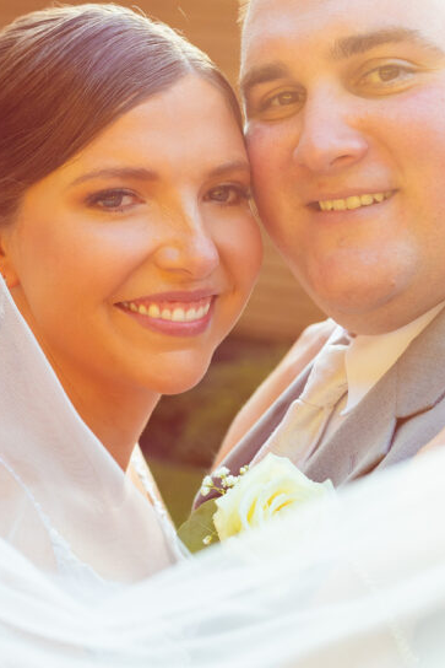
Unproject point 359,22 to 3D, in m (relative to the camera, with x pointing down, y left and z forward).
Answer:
(-0.62, -0.27, 2.48)

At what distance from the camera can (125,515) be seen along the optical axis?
97.7 inches

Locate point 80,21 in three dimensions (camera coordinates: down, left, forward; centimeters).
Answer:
(-66, 30, 268)

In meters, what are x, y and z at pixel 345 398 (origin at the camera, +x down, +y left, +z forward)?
(0.14, -0.27, 2.79)

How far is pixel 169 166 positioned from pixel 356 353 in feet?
1.85

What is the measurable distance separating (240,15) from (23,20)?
0.56 meters

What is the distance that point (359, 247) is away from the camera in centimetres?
249

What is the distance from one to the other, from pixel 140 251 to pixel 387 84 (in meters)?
0.60

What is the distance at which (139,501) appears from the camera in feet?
8.54

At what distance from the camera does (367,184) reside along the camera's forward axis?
248 centimetres

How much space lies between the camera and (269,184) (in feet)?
8.85

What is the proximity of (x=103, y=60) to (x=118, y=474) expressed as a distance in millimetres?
841

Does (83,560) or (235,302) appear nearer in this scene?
(83,560)

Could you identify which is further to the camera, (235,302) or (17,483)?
(235,302)

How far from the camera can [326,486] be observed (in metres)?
2.21

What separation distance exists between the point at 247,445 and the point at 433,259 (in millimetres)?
939

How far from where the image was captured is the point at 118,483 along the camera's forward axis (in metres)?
2.46

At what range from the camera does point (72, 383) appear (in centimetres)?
271

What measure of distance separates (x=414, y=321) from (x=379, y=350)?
0.11 metres

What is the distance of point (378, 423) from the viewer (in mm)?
2474
